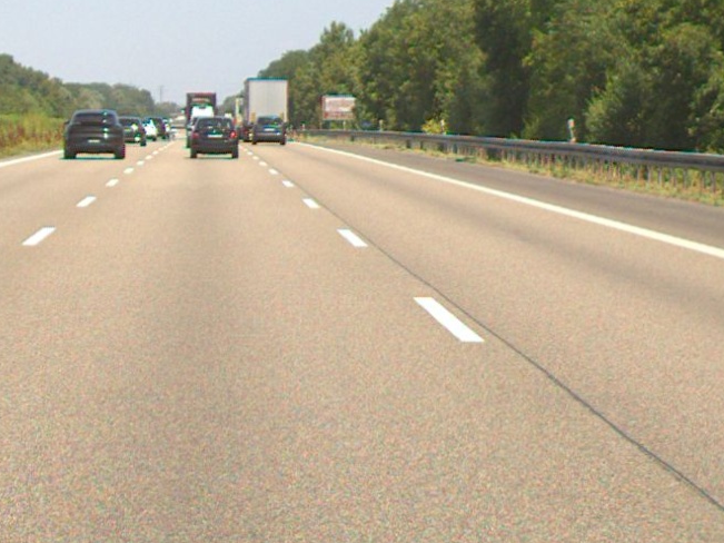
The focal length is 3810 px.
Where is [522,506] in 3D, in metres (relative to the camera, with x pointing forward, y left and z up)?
(15.10, -0.63, -0.92)

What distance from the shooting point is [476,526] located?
1435 cm

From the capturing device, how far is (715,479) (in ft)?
53.3

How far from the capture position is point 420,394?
20758mm

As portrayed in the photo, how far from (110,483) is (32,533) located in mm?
1864

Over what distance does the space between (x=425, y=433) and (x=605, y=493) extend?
9.59ft

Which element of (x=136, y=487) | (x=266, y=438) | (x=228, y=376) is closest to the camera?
(x=136, y=487)

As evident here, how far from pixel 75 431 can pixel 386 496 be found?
131 inches

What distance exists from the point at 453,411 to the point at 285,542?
6079 millimetres

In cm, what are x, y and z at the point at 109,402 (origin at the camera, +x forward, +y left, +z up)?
(2009, 133, -68)

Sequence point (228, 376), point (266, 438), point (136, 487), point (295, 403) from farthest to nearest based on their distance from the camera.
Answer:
point (228, 376) > point (295, 403) > point (266, 438) > point (136, 487)

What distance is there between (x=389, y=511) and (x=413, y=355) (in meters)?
9.22

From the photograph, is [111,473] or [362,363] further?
[362,363]

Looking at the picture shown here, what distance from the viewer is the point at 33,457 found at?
16.9 metres

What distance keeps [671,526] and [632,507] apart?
1.87 feet

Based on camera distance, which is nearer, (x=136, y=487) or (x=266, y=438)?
(x=136, y=487)

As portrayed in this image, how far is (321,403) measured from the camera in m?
20.1

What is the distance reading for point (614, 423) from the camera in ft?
62.3

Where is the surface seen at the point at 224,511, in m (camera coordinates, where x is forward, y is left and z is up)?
(14.74, 0.53, -0.92)

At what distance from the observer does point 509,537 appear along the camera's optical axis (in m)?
14.0

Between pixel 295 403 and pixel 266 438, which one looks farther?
pixel 295 403

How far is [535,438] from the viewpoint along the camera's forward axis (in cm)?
1822

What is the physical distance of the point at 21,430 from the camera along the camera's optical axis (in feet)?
60.8
